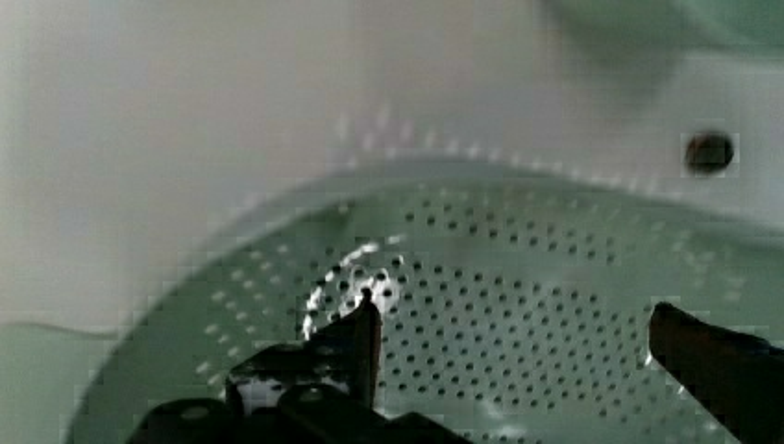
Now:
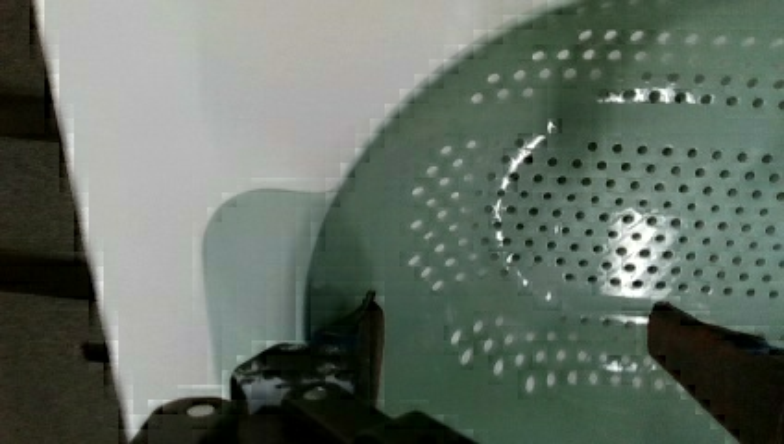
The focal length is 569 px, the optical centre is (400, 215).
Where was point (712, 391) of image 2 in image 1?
on the gripper
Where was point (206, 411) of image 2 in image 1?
on the gripper
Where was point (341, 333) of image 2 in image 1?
on the gripper
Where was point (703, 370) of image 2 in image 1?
on the gripper
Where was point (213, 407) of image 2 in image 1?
on the gripper
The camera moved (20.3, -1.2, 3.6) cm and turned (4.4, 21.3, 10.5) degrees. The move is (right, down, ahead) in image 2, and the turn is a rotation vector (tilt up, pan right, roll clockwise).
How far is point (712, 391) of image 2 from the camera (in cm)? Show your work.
Same point in image 1: it moves with the camera, so can't triangulate
Depth by eye ~ 13.8 cm
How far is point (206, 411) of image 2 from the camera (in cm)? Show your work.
Same point in image 1: it moves with the camera, so can't triangulate
Depth by eye ~ 9.5 cm
